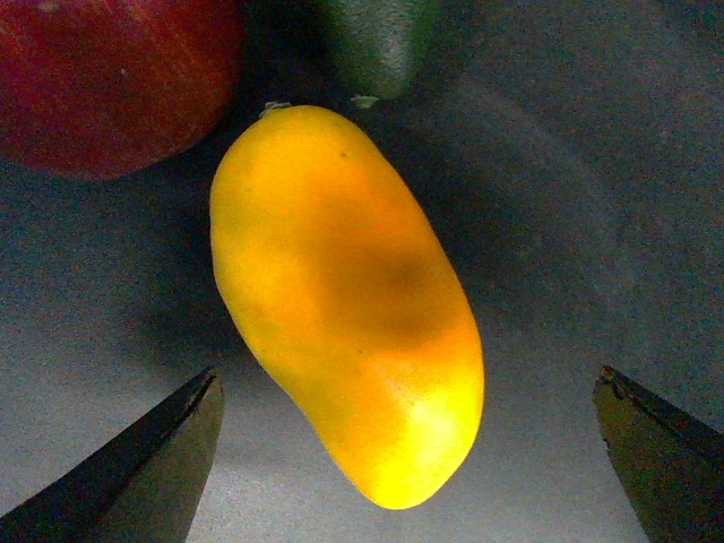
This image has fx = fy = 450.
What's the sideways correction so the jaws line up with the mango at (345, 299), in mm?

I need to move sideways to line up with the mango at (345, 299), and the move is 12 mm to the left.

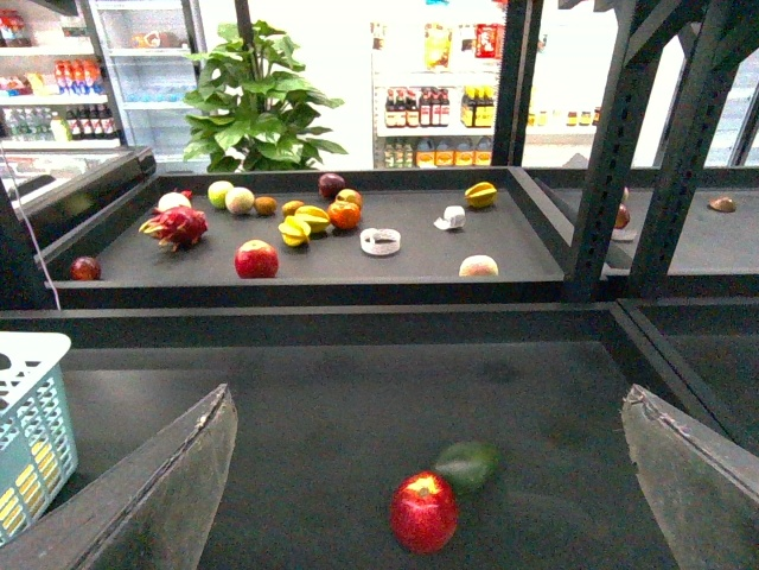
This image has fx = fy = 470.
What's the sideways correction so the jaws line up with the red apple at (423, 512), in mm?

I need to move sideways to line up with the red apple at (423, 512), and the move is 37 mm to the right.

